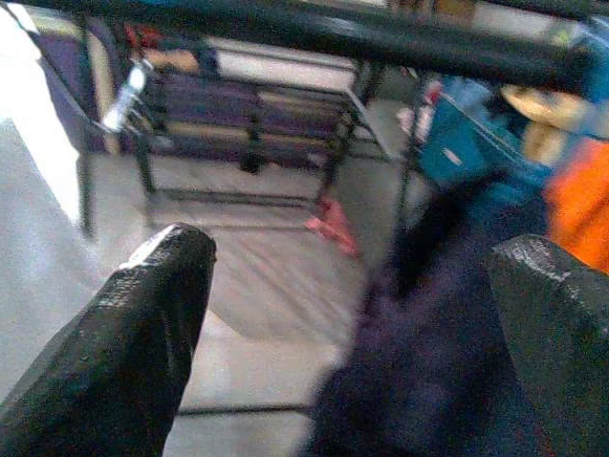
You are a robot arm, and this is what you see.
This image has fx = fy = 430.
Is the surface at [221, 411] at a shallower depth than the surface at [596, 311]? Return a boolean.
false
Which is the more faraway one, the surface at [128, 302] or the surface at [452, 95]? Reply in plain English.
The surface at [452, 95] is deeper.
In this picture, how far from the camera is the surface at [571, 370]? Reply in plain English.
The depth is 7 cm.
